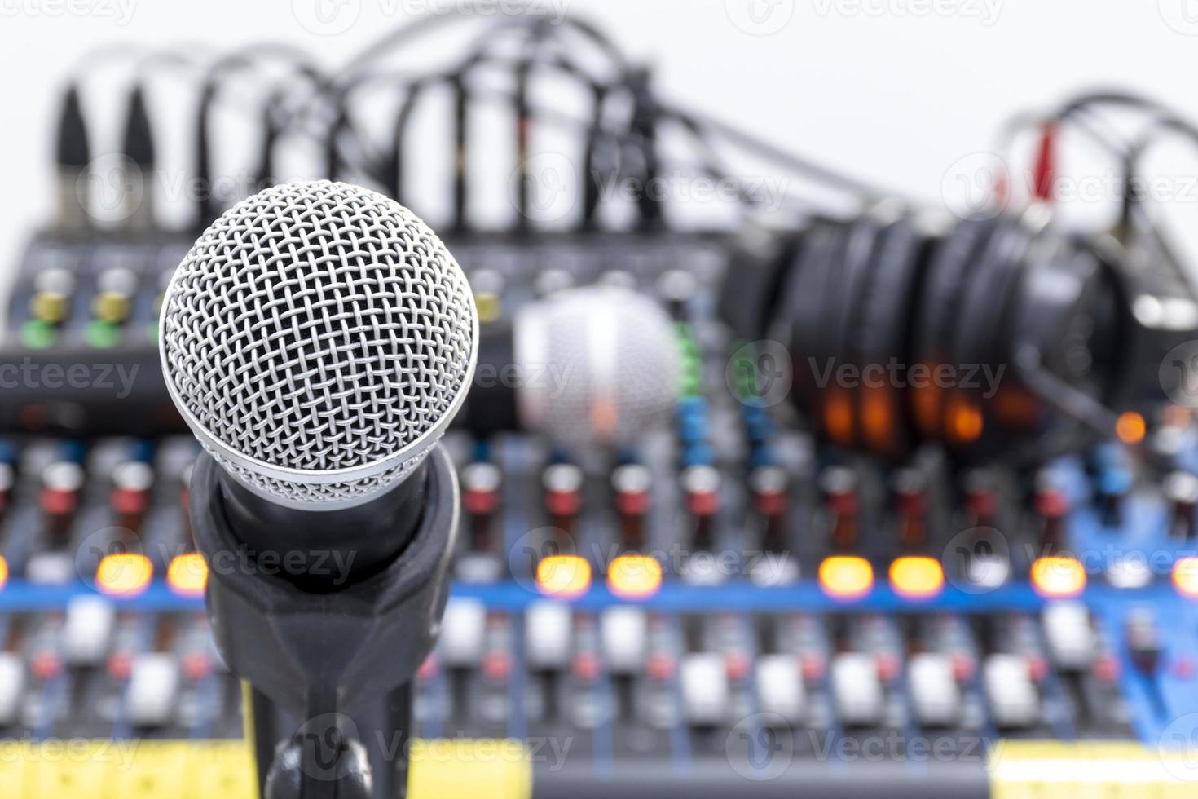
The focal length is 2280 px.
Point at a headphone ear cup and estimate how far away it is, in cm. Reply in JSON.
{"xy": [888, 338], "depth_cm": 57.0}
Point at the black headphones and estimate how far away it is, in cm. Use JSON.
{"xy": [953, 333], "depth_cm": 56.6}
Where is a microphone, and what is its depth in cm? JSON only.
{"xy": [513, 381], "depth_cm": 58.5}
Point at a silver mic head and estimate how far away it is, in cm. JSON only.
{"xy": [318, 342], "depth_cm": 36.8}
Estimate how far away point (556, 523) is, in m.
0.591
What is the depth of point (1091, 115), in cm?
65.0
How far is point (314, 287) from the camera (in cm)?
36.9
